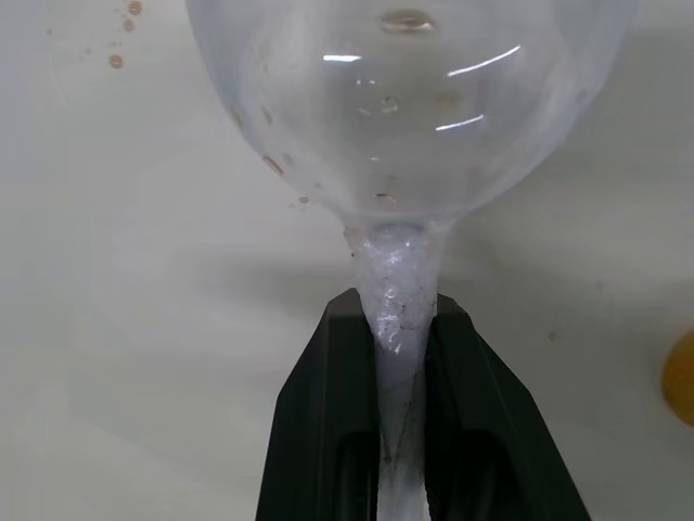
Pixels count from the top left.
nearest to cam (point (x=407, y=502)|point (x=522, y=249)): point (x=407, y=502)
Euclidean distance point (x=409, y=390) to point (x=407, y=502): 0.9 in
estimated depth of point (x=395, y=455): 2.9 in
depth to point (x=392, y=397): 2.9 in
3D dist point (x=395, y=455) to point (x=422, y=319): 0.9 in
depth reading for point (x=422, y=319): 2.9 in
